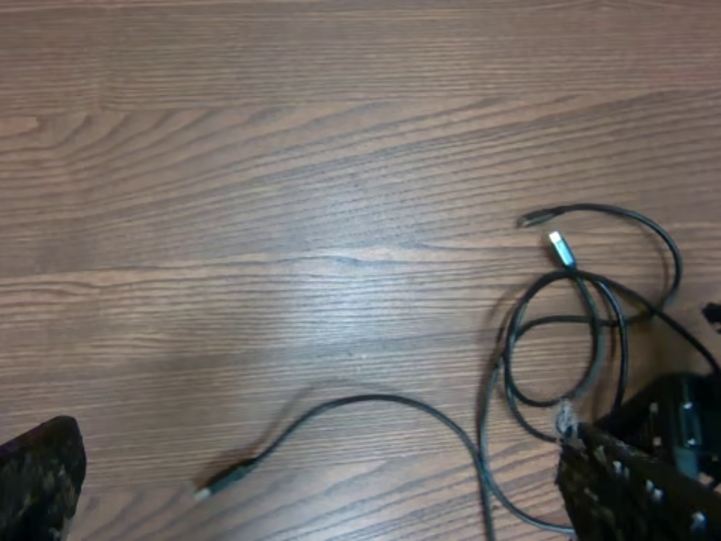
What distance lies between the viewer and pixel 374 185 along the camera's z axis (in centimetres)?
39.5

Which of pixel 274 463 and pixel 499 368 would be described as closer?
pixel 274 463

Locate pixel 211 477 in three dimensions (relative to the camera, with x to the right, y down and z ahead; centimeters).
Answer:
(-10.9, 15.0, 34.5)

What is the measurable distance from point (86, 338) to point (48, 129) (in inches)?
6.41

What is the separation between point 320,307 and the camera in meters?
0.375

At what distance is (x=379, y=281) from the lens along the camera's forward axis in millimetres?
385

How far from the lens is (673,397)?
0.314 metres

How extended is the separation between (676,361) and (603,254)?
0.350 ft

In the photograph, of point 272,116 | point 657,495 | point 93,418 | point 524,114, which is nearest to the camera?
point 657,495

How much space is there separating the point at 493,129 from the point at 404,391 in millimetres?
229

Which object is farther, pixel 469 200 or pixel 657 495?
pixel 469 200

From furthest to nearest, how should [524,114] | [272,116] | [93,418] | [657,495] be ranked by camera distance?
1. [524,114]
2. [272,116]
3. [93,418]
4. [657,495]

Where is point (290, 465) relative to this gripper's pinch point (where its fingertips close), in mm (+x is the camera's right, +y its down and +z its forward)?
(-44, 110, 262)

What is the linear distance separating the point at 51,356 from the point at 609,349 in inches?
17.03

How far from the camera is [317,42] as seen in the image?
1.320ft

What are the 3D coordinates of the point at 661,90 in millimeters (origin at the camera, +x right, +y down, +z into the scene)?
(268, -160, 453)

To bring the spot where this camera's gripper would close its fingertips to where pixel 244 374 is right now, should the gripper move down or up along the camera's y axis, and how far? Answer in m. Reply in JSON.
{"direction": "down", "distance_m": 0.044}

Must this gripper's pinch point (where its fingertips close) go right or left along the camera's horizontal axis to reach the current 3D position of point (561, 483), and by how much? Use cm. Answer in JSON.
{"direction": "right", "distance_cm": 4.7}

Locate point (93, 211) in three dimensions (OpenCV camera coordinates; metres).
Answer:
(-0.201, -0.045, 0.353)

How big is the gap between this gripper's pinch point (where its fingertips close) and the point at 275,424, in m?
0.281

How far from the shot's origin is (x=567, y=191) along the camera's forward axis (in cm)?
42.4

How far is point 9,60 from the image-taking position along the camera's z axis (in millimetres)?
357

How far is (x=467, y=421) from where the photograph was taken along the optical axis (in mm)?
384

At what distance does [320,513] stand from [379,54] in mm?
366

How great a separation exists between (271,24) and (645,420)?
15.99 inches

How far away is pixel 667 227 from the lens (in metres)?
0.436
